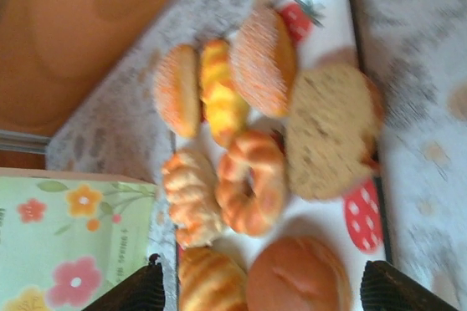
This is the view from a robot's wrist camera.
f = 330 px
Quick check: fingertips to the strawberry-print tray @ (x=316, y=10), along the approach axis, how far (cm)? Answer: 28.3 cm.
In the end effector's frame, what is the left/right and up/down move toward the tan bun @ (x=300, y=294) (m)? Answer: Right 0.030 m, then down 0.123 m.
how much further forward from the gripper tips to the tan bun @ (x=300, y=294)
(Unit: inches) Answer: 4.2 in.
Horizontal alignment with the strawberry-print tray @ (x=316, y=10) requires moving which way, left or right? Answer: Right.
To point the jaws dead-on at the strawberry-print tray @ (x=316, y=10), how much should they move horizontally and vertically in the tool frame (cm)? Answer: Right 5.5 cm, then up 6.8 cm.
